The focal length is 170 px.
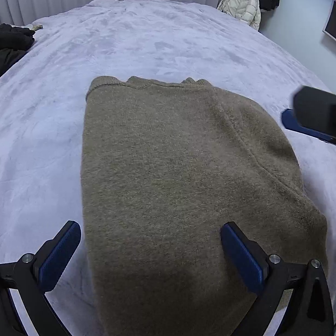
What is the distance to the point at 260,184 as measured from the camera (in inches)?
5.28

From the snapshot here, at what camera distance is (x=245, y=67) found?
27.9 centimetres

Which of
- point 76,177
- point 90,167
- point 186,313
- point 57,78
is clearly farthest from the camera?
point 57,78

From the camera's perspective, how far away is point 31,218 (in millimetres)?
117

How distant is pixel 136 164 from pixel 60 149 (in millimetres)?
97

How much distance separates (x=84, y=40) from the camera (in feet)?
0.934

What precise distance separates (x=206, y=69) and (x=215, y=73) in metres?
0.018

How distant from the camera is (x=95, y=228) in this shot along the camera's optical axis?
10.2 cm

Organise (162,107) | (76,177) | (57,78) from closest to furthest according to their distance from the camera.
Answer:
(76,177) < (162,107) < (57,78)

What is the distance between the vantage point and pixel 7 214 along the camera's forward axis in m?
0.112

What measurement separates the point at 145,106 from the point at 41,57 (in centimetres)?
35.6

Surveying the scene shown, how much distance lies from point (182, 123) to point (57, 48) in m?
0.381

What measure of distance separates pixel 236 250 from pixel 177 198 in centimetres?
5.5

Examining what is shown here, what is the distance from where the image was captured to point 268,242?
11.2 cm

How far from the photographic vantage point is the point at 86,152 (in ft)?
0.433

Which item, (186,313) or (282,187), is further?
(282,187)

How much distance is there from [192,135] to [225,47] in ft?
1.074

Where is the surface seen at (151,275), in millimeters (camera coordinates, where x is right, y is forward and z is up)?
(-9, 90, -67)

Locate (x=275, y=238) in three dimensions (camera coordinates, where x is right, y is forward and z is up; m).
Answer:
(0.094, 0.115, -0.059)

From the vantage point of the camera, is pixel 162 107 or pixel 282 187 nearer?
pixel 282 187

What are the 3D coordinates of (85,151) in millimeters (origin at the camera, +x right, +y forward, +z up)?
(-70, 133, 15)

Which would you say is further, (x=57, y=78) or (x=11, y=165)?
(x=57, y=78)

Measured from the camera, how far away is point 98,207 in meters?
0.110
